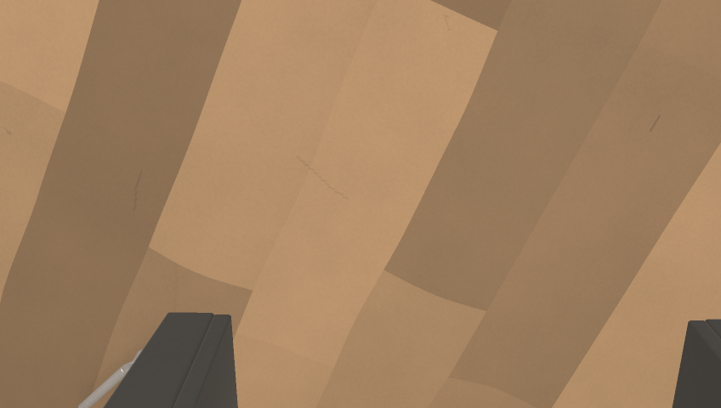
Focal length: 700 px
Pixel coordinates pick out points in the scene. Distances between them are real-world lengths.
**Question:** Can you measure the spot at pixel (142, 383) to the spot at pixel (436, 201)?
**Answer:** About 13.4 cm

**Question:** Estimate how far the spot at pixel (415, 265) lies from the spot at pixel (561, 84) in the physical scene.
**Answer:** About 6.7 cm

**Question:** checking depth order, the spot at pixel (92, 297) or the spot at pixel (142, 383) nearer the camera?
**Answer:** The spot at pixel (142, 383)

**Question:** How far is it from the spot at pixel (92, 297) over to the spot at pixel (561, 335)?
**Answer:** About 14.7 cm

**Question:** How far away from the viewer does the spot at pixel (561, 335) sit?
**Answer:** About 21.8 cm

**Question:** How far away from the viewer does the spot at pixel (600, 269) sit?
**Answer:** About 21.1 cm

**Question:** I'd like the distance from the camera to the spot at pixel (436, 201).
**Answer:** About 20.5 cm

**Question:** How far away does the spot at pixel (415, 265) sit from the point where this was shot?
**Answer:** About 21.1 cm

